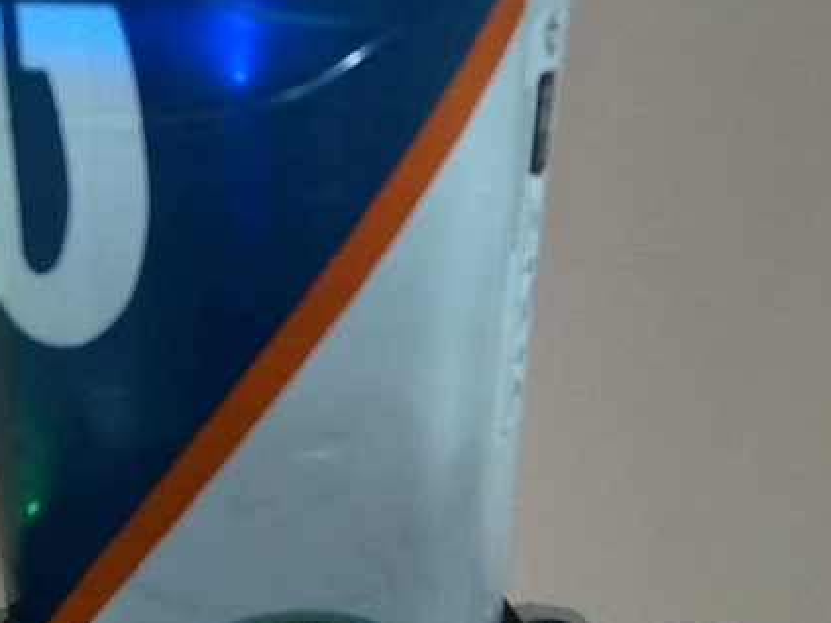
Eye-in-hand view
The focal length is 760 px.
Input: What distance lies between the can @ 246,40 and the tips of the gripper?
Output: roughly 4.8 inches
